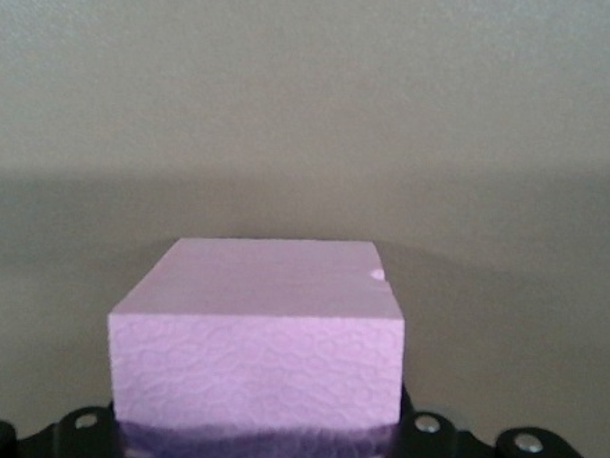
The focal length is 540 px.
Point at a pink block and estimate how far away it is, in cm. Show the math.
Position in the image: (247, 335)
Edge pixels: (110, 334), (402, 334)
Span in pixels = 402 - 110 = 292 px
Physical span ≈ 5.9 cm
Distance from the camera = focal length · physical span / span in pixels = 540 · 5.9 / 292 = 10.9 cm
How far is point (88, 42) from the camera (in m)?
0.163
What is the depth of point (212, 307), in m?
0.112
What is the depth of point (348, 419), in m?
0.110
